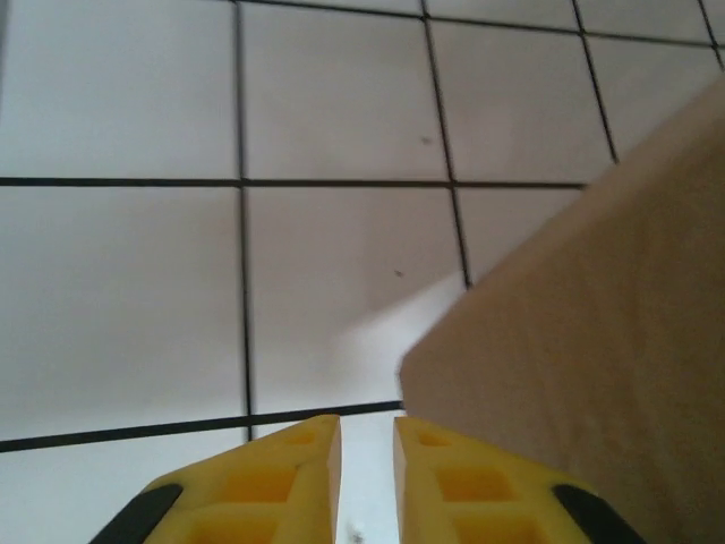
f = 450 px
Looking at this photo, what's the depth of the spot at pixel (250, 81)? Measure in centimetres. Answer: Close to 21.1 cm.
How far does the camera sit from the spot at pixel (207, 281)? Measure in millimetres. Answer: Close to 183 mm.
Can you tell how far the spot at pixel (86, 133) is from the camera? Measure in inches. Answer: About 7.4 in.
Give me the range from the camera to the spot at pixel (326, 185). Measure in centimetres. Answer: 20.5 cm, roughly.
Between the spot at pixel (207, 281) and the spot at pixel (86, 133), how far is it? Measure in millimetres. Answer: About 83 mm, straight-line.
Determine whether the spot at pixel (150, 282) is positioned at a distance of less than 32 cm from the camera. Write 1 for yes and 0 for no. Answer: 1
